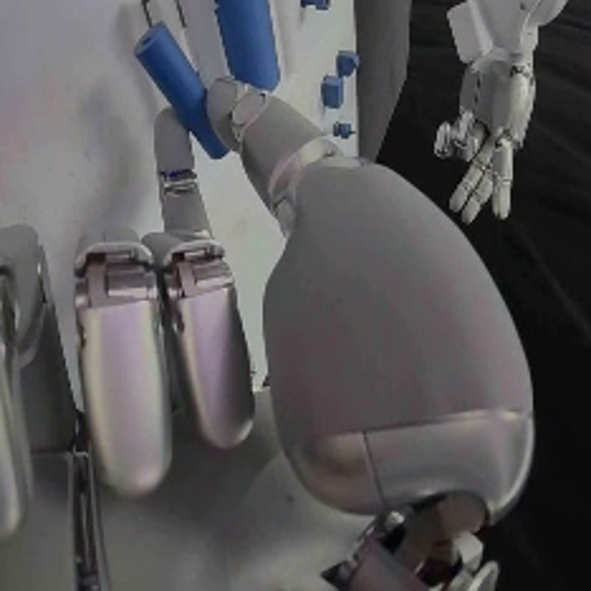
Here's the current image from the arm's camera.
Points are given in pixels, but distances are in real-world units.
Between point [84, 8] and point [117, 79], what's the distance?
2.8 cm
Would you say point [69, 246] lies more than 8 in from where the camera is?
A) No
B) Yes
A) No
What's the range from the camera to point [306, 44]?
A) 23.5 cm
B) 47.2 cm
A) 23.5 cm
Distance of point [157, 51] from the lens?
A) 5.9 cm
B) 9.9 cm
B) 9.9 cm
